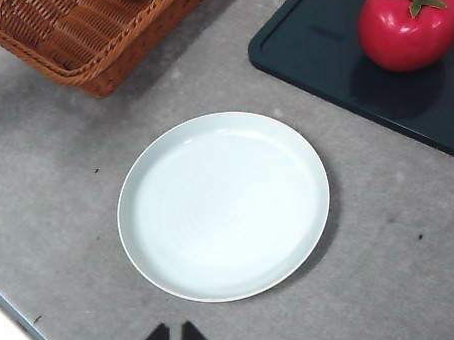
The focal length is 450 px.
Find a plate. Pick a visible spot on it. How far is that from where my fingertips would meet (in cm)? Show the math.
Where the fingertips would meet: at (176, 337), depth ~ 12.3 cm
Plate: at (224, 204), depth ~ 40.7 cm
Forward = object depth - fingertip depth = 40.7 - 12.3 = 28.4 cm
Right of the fingertips ~ 4.6 cm
Down from the fingertips ~ -5.2 cm
Total distance = sqrt(forward**2 + right**2 + down**2) = sqrt(28.4**2 + 4.6**2 + (-5.2)**2) = 29.2 cm
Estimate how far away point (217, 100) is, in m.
0.463
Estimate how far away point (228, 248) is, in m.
0.389
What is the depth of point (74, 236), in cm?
44.0
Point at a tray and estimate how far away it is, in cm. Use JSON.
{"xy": [326, 59], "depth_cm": 44.3}
